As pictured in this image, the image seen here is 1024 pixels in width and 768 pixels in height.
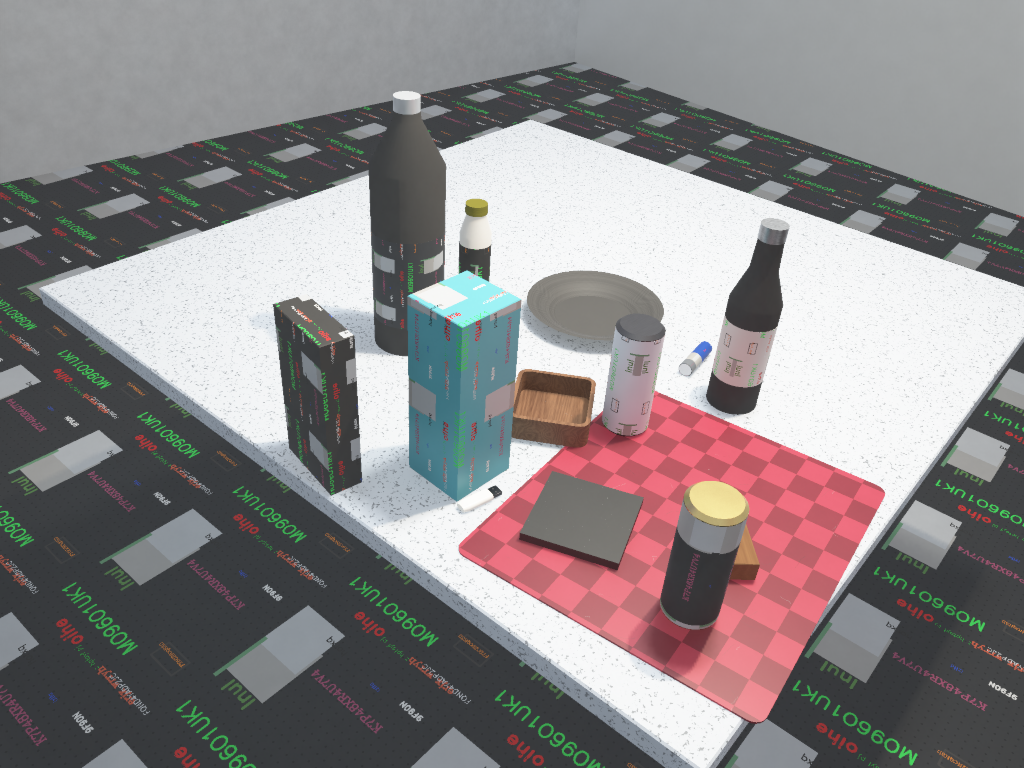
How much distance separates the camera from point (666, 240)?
55.62 inches

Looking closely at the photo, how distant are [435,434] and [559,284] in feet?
1.454

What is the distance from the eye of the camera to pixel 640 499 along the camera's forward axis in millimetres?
892

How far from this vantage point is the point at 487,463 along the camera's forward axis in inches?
35.42

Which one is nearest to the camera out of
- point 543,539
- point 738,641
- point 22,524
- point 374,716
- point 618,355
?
point 738,641

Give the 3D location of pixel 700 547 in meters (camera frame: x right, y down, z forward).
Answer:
(0.153, 0.132, 0.713)

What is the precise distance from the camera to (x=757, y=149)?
3.964 meters

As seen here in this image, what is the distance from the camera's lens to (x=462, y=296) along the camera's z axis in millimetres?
813

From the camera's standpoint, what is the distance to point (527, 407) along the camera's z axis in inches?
40.09

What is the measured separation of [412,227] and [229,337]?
0.293 metres

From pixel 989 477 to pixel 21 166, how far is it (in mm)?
3317

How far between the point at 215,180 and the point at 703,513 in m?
3.057

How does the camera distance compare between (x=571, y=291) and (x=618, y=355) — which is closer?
(x=618, y=355)

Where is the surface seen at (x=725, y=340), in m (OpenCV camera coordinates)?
(0.243, -0.049, 1.001)

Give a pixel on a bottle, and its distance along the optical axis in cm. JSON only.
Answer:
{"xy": [475, 240], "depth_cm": 116.0}

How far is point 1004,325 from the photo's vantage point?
125.2cm

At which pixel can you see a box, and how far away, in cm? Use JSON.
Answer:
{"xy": [461, 381], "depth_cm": 80.4}

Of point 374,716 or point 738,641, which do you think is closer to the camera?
point 738,641

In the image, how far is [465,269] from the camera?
1.188m
